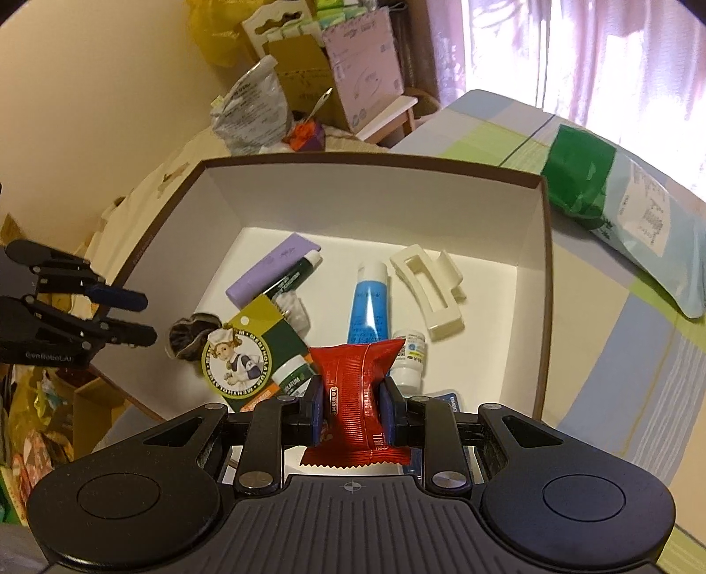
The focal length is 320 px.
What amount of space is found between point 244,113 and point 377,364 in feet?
3.373

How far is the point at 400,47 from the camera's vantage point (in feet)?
4.132

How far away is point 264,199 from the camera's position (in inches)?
13.51

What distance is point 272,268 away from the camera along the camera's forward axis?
33.7 centimetres

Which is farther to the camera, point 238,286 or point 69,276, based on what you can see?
point 238,286

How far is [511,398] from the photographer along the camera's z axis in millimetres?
204

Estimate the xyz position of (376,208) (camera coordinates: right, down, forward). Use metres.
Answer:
(0.023, -0.091, 0.301)

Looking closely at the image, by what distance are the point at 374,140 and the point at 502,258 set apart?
951mm

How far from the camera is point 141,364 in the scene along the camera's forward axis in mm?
289

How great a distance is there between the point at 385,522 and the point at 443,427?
0.038m

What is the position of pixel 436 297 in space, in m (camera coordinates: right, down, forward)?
(0.074, -0.007, 0.285)

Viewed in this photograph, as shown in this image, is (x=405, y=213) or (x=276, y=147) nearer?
(x=405, y=213)

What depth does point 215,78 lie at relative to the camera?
1147 mm

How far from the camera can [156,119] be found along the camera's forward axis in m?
1.088

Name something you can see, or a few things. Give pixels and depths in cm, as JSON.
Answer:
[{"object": "scrunchie", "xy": [191, 335], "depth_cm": 28.1}, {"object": "red snack packet", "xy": [357, 389], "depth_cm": 12.1}]

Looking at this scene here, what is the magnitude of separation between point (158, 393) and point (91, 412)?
0.495 metres

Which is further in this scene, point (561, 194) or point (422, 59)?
point (422, 59)

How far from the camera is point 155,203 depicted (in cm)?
106.2
